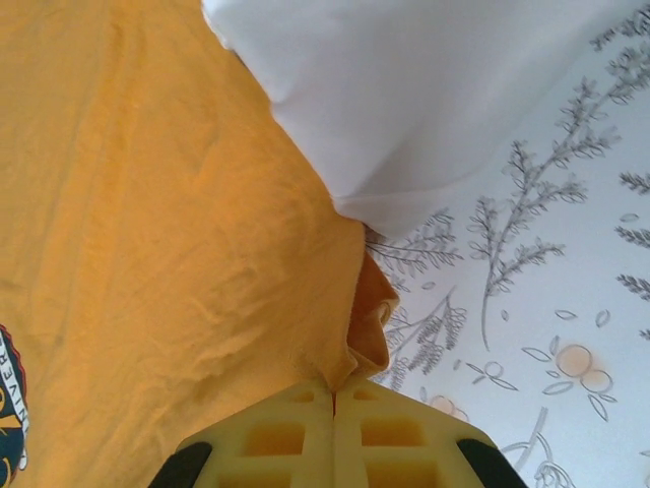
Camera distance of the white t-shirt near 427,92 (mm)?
145

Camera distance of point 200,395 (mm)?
231

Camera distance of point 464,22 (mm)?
140

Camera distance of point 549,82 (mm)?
138

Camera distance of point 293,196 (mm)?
207

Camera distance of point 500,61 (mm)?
136

